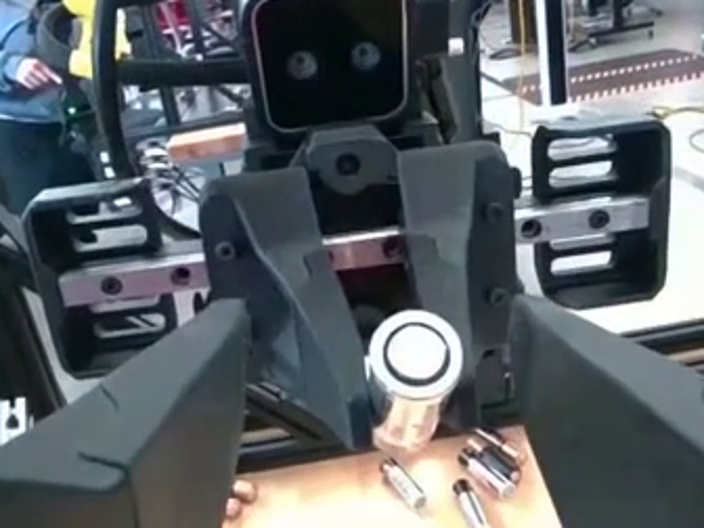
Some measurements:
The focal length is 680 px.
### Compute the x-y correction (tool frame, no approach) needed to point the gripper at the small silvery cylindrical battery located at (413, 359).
right by 0.5 cm, down by 0.2 cm

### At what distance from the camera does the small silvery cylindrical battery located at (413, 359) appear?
10.6 cm

